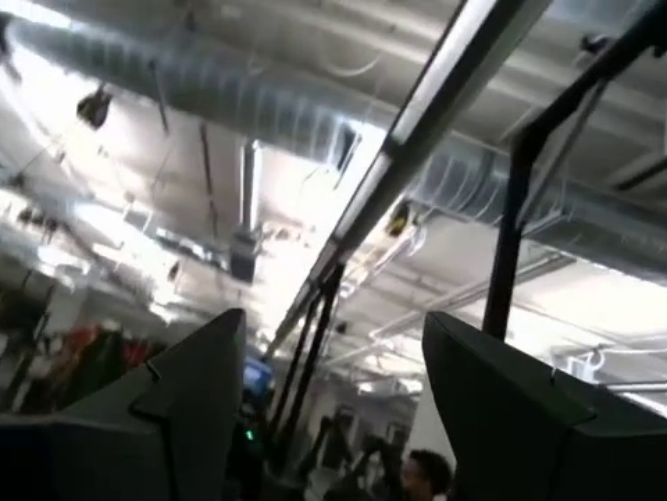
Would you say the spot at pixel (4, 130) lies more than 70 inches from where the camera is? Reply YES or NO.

YES

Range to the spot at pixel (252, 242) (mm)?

3608 millimeters

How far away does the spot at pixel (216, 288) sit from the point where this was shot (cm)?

462.5 centimeters

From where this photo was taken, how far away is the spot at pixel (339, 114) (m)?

1.997 meters

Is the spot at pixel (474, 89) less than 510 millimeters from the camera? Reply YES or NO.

NO

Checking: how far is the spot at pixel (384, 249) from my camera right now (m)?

3.225 meters

